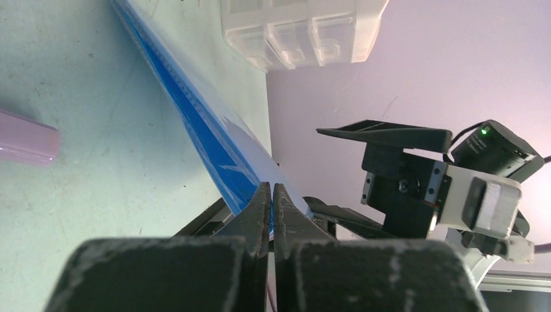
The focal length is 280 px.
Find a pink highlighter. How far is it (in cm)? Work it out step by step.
Position in the image: (29, 139)
Edge pixels: (25, 163), (31, 120)
Span in the image = √((31 - 25)² + (163 - 120)²) = 43 px
Real span ≈ 2.2 cm
Distance from the camera = focal length × real span / span in the image = 280 × 2.2 / 43 = 14.3 cm
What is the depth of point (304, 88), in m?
0.711
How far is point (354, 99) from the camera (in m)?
0.691
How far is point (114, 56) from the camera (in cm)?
21.6
